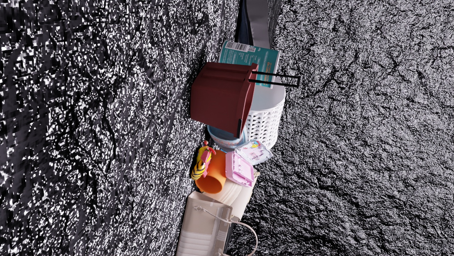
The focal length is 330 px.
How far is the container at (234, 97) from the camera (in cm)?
67.2
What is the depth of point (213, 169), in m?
0.871
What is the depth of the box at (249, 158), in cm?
93.5
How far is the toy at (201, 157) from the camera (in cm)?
82.0
